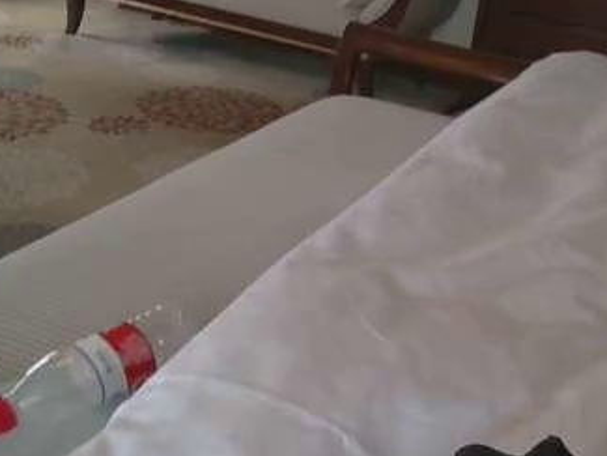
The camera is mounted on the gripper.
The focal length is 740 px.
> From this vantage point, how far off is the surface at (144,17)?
4244 mm
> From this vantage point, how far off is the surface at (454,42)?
3466 mm
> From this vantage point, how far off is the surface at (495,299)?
602 mm
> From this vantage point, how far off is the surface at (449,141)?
952 mm
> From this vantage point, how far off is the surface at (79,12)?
3754 mm
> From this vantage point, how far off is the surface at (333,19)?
3157 mm
